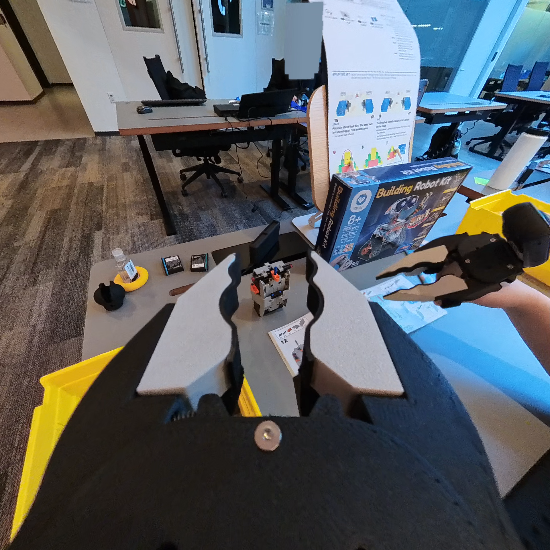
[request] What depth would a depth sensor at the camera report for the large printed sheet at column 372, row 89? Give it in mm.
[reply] 473 mm
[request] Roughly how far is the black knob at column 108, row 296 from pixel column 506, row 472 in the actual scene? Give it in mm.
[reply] 677 mm
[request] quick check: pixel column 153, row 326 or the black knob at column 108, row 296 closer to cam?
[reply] Pixel column 153, row 326
